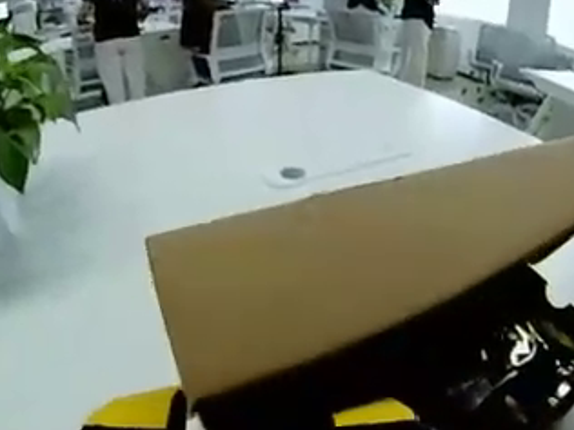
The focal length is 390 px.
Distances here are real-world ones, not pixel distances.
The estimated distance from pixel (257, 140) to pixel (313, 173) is 6.4 in.
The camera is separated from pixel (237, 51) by 105.8 in.
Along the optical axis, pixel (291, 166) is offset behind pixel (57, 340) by 12.5 in.
